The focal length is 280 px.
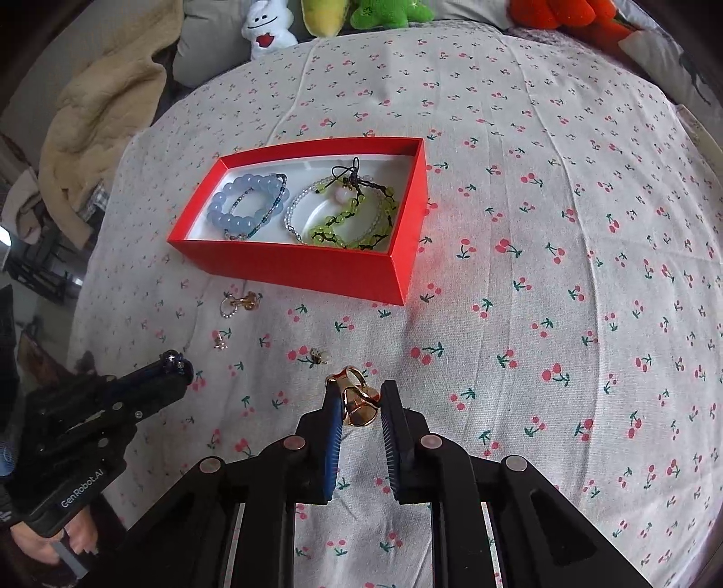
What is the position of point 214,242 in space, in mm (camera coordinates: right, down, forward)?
(-93, -48, 153)

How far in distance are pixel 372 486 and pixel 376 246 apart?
0.424 feet

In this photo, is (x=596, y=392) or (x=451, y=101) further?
(x=451, y=101)

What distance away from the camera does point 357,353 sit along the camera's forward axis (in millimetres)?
165

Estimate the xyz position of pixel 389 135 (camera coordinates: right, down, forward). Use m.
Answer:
(0.024, -0.163, 0.208)

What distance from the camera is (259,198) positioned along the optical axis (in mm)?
184

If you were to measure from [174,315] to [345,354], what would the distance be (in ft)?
0.548

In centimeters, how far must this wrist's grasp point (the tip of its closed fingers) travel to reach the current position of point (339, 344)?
4.8

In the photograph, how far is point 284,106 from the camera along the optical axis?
280mm

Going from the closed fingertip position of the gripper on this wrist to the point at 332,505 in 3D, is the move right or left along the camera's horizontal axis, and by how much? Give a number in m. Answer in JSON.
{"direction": "left", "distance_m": 0.018}

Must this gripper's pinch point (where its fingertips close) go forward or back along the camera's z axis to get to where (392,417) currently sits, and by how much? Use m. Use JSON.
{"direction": "back", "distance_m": 0.038}

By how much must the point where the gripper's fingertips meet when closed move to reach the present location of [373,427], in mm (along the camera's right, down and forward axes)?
(5, 24, 19)

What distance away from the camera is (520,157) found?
17.5cm

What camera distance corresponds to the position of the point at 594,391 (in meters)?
0.118

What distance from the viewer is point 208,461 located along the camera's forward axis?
65 mm

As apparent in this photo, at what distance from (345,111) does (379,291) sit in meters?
0.213

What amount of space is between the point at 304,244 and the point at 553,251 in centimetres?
16.1

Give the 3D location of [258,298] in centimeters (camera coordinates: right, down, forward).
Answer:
(-7.8, -1.5, 19.6)

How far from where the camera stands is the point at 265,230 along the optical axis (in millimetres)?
171

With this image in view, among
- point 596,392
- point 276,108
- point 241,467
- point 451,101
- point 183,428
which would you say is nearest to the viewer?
point 241,467

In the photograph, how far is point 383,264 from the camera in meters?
0.125

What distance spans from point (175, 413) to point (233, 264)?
12.7cm

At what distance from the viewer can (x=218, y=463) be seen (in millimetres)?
65

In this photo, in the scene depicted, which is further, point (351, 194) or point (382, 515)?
point (351, 194)

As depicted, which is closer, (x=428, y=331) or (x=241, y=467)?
(x=241, y=467)

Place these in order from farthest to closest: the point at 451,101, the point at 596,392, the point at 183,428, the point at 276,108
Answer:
the point at 276,108 > the point at 451,101 > the point at 183,428 > the point at 596,392

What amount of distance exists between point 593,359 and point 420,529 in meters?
0.139
